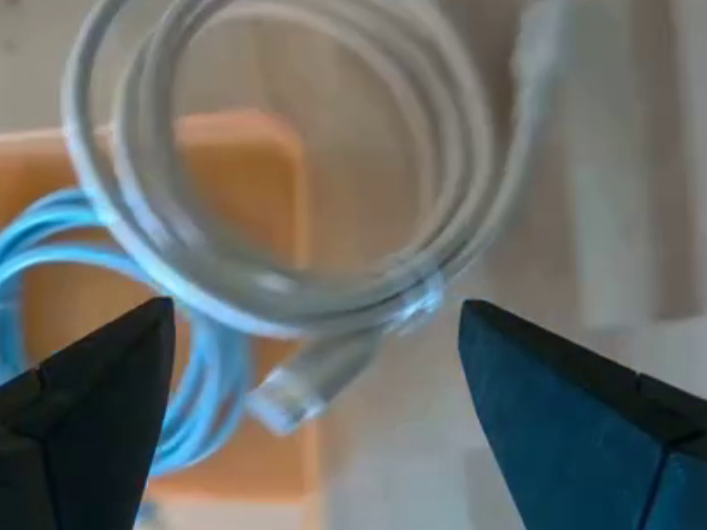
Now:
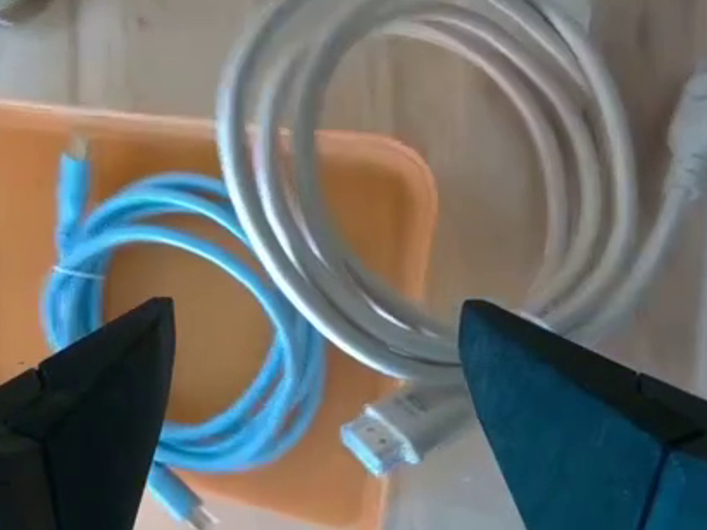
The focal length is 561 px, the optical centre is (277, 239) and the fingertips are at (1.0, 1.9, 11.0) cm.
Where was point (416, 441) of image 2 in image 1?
[322, 389]
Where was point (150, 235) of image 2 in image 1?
[56, 255]
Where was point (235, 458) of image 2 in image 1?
[178, 455]
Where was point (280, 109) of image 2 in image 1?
[135, 103]
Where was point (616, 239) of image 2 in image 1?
[480, 171]
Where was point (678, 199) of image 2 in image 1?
[529, 122]
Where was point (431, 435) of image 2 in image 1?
[335, 381]
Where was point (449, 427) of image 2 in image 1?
[351, 369]
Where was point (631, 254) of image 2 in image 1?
[496, 180]
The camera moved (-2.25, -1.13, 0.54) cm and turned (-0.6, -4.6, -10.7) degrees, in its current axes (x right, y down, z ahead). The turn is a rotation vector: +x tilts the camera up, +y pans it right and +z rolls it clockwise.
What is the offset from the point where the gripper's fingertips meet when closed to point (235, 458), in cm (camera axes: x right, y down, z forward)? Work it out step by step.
Match in image 1: (178, 455)
Lens distortion: small
With the camera's turn undone = (178, 455) rotated by (0.6, 4.6, 10.7) degrees = (187, 428)
Shift in x = 187 − 235 = -48 px
Pixels from centre = 187 − 277 = -90 px
Depth = (focal length × move right − pixels from centre × move ahead) ÷ shift = (561 × (-2.25) − (-90) × 0.54) ÷ (-48) = (-1262.25 − (-48.6)) ÷ (-48) = -1213.65 ÷ (-48) = 25.3 cm
Right of the camera = (x − centre x) × depth ÷ focal length = (235 − 277) × 25.3 ÷ 561 = -1.9 cm
Down from the camera = (y − centre y) × depth ÷ focal length = (458 − 239) × 25.3 ÷ 561 = 9.9 cm
Offset = (right, down, depth) − fingertips = (-1.9, 9.9, 25.3) − (1.0, 1.9, 11.0) = (-2.9, 8.0, 14.3) cm
Between the fingers? no
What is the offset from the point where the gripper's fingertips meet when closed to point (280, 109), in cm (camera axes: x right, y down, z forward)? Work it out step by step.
Match in image 1: (135, 103)
Lens distortion: small
With the camera's turn undone = (135, 103) rotated by (0.6, 4.6, 10.7) degrees = (209, 79)
Shift in x = 209 − 280 = -71 px
Pixels from centre = 209 − 277 = -68 px
Depth = (focal length × move right − pixels from centre × move ahead) ÷ shift = (561 × (-2.25) − (-68) × 0.54) ÷ (-71) = (-1262.25 − (-36.72)) ÷ (-71) = -1225.53 ÷ (-71) = 17.3 cm
Right of the camera = (x − centre x) × depth ÷ focal length = (280 − 277) × 17.3 ÷ 561 = 0.1 cm
Down from the camera = (y − centre y) × depth ÷ focal length = (109 − 239) × 17.3 ÷ 561 = -4.0 cm
Offset = (right, down, depth) − fingertips = (0.1, -4.0, 17.3) − (1.0, 1.9, 11.0) = (-0.9, -5.9, 6.3) cm
Between the fingers? no
